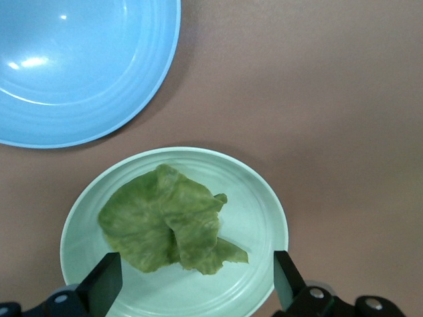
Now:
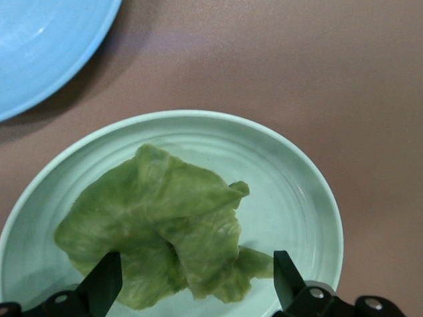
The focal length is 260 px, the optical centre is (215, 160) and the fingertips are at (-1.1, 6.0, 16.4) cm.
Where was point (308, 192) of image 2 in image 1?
[268, 206]
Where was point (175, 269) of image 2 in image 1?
[172, 247]
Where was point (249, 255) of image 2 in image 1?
[224, 244]
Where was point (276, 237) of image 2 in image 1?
[244, 235]
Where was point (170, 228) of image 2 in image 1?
[173, 220]
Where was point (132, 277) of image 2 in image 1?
[144, 251]
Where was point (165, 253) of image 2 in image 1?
[168, 236]
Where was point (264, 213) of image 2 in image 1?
[237, 216]
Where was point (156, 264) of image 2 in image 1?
[161, 243]
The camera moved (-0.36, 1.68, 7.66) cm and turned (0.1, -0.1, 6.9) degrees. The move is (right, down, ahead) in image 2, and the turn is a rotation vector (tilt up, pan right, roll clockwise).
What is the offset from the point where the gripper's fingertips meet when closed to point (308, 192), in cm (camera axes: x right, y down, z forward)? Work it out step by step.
Match in image 1: (268, 206)
Lens distortion: small
Corrected for the turn = (268, 206) rotated by (-0.1, 0.1, -6.9) degrees = (274, 200)
Shift in x = 274 - 308 = -34 px
Pixels from centre = 274 - 215 = 59 px
Depth = (focal length · move right - pixels from centre · move ahead) / shift = (260 · (-0.36) - 59 · 7.66) / (-34) = (-93.6 - 451.94) / (-34) = -545.54 / (-34) = 16.0 cm
Right of the camera = (x - centre x) · depth / focal length = (308 - 215) · 16.0 / 260 = 5.7 cm
Down from the camera = (y - centre y) · depth / focal length = (192 - 160) · 16.0 / 260 = 2.0 cm
Offset = (right, down, depth) - fingertips = (5.7, 2.0, 16.0) - (-1.1, 6.0, 16.4) = (6.8, -4.0, -0.4) cm
Would closing now pinch that exact spot? no
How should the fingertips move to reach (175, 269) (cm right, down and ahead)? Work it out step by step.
Match in image 1: (172, 247)
Lens distortion: small
Corrected for the turn = (172, 247) rotated by (-0.1, 0.1, -6.9) degrees = (183, 252)
Shift in y = 252 - 269 = -17 px
Pixels from centre = 252 - 160 = 92 px
Depth = (focal length · move down - pixels from centre · move ahead) / shift = (260 · 1.68 - 92 · 7.66) / (-17) = (436.8 - 704.72) / (-17) = -267.92 / (-17) = 15.8 cm
Right of the camera = (x - centre x) · depth / focal length = (175 - 215) · 15.8 / 260 = -2.4 cm
Down from the camera = (y - centre y) · depth / focal length = (269 - 160) · 15.8 / 260 = 6.6 cm
Offset = (right, down, depth) - fingertips = (-2.4, 6.6, 15.8) - (-1.1, 6.0, 16.4) = (-1.3, 0.6, -0.6) cm
Would closing now pinch that exact spot? yes
